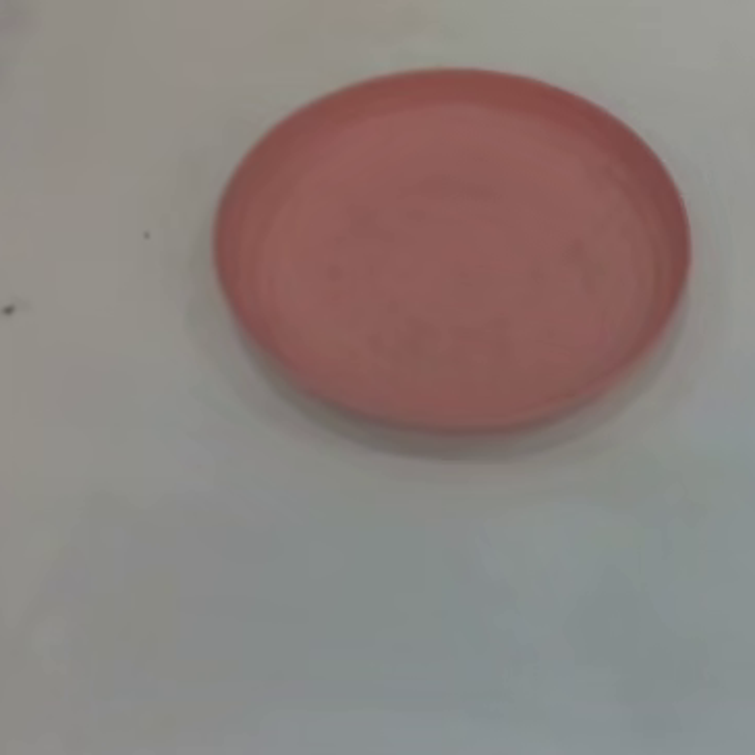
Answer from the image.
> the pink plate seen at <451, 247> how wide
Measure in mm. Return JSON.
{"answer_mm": 206}
